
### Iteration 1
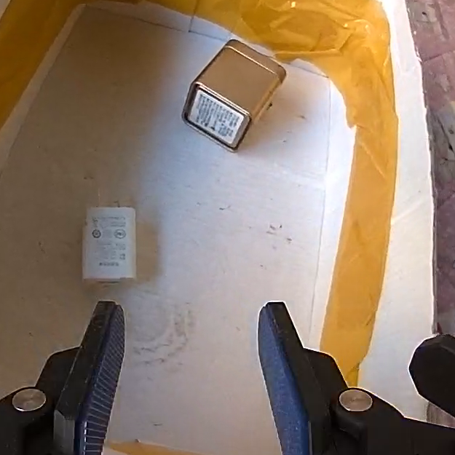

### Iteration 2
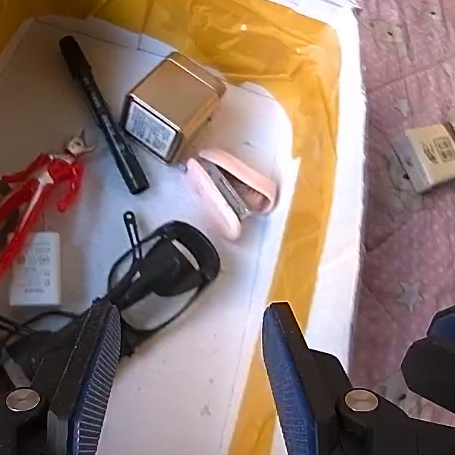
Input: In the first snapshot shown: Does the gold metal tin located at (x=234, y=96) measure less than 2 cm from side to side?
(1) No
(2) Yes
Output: (1) No
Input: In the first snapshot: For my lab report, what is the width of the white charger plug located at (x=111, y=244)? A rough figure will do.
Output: 3 cm
